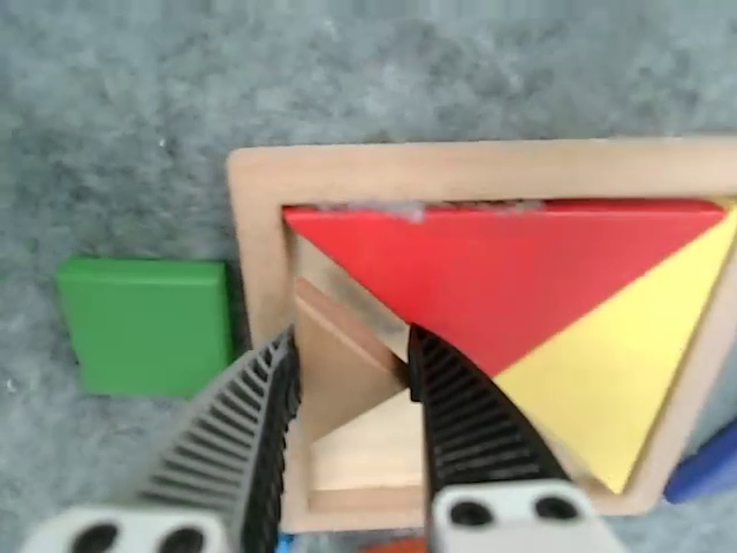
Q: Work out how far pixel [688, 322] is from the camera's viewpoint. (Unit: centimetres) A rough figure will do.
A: Approximately 15 cm.
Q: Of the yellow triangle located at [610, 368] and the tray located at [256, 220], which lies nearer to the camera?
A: Looks like the tray.
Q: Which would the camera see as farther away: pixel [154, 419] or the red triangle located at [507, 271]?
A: Pixel [154, 419], it's more distant.
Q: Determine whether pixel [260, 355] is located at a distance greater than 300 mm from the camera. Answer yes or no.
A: No.
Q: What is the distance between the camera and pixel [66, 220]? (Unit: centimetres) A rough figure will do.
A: 14 cm, roughly.
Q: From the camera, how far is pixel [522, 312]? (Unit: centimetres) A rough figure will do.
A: The camera is 15 cm from pixel [522, 312].
